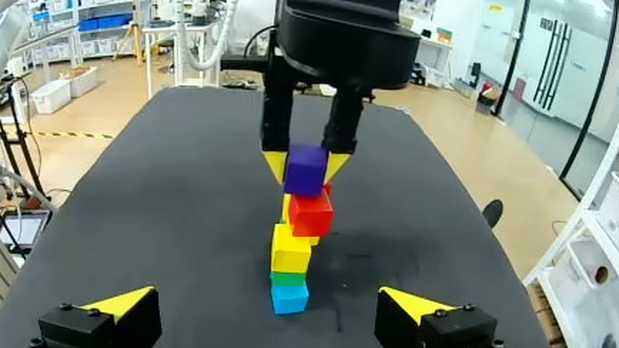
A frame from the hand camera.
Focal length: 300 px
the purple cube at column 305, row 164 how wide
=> 3.1 cm
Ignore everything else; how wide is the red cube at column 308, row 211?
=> 3.4 cm
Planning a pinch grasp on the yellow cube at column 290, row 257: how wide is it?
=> 3.1 cm
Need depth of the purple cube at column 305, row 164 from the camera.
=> 22.7 cm
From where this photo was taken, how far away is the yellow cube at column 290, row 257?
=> 24.7 cm
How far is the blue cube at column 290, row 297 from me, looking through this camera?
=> 27.0 cm
